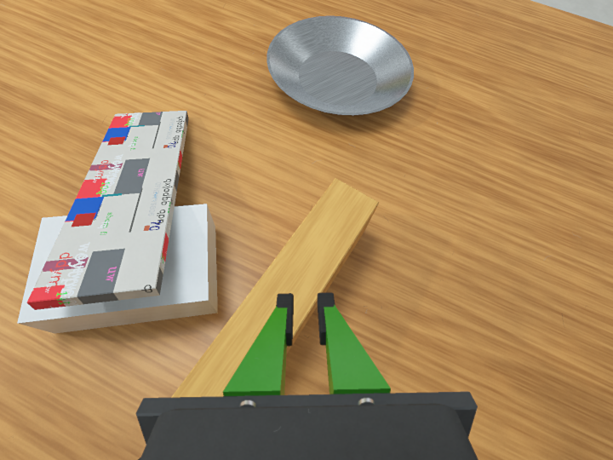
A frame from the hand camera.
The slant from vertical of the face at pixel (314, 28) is 54°.
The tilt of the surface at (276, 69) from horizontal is 35°.
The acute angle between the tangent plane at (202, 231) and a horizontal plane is 1°.
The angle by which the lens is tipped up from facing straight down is 27°.
